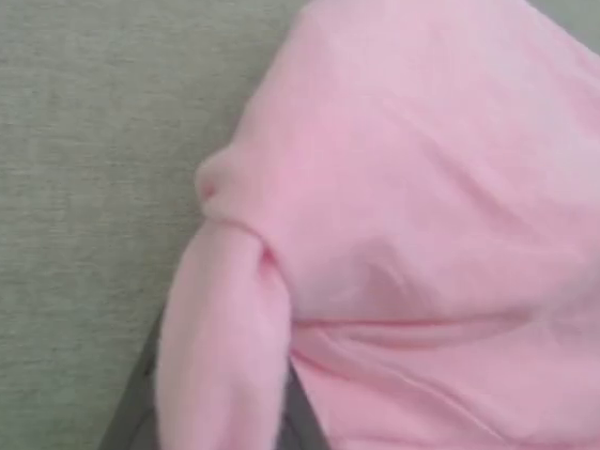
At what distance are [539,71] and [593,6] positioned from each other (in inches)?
7.12

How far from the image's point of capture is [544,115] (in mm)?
188

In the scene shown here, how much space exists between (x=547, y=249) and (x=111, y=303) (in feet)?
0.380

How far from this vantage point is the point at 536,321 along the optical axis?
15.4 centimetres

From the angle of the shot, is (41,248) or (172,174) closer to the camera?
(41,248)

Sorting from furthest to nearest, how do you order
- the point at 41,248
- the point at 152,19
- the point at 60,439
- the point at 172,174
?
the point at 152,19, the point at 172,174, the point at 41,248, the point at 60,439

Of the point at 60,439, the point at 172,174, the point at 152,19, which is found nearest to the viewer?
the point at 60,439

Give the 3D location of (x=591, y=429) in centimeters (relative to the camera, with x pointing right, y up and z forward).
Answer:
(7.8, -5.5, 15.3)

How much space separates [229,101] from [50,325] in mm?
103

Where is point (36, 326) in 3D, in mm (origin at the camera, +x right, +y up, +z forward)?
(-66, -25, 120)

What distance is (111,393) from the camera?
12.0 centimetres

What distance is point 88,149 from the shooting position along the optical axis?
0.154m

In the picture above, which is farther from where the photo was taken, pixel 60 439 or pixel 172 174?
pixel 172 174

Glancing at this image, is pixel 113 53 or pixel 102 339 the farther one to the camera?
pixel 113 53

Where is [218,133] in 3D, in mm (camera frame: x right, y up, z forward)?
(-28, 32, 178)

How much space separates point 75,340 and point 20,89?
0.087 meters

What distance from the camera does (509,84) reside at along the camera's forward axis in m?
0.186

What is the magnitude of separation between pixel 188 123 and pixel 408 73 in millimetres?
69

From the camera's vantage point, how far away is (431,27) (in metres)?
0.179

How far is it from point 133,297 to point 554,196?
122mm

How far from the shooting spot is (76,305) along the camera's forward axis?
5.00 inches

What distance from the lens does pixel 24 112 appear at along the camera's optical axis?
15.1cm

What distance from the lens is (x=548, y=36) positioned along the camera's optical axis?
0.727 feet
